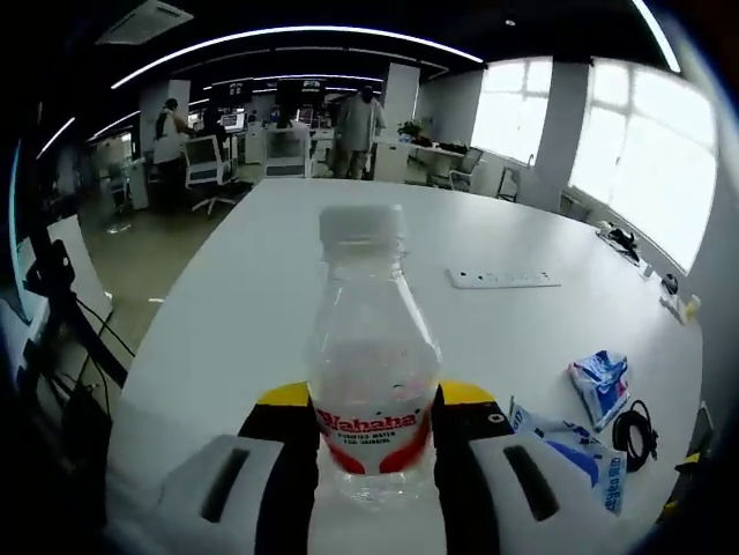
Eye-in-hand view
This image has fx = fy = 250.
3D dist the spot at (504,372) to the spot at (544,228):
751 millimetres.
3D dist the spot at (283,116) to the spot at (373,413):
2549 millimetres.
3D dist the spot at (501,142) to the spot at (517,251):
3763 millimetres.
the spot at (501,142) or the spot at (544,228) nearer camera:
The spot at (544,228).
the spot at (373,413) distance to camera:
76 millimetres.
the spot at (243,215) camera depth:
498 millimetres.
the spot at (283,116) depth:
1864 millimetres.
